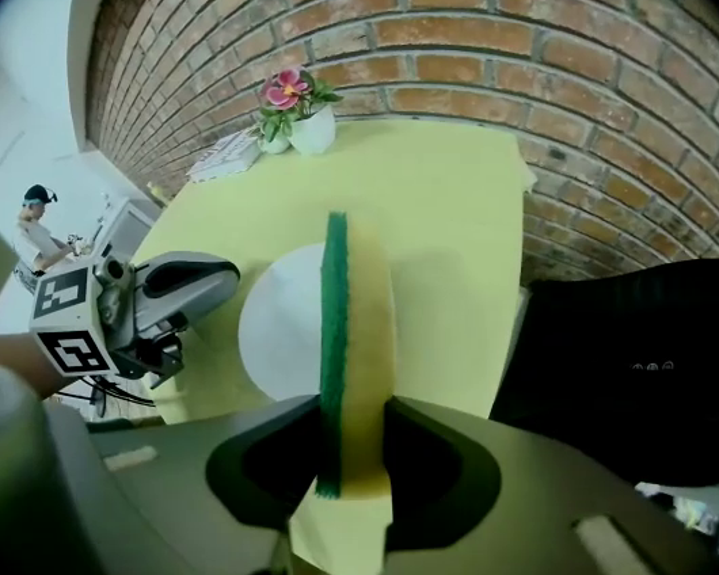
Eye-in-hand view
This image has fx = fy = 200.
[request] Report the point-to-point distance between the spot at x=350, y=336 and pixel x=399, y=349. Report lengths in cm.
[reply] ~7.8 cm.
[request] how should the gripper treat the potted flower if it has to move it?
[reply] Grip the pot, not the petals
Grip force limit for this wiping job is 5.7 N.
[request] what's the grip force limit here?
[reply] 5.7 N
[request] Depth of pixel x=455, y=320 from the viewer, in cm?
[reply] ~15.9 cm.
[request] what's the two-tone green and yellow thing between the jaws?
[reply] a scrubbing sponge
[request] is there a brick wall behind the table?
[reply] Yes, a brick wall runs behind the table.
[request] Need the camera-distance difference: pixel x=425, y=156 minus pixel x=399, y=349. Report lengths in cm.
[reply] ~10.0 cm.
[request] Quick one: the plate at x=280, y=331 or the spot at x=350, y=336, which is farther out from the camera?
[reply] The plate.
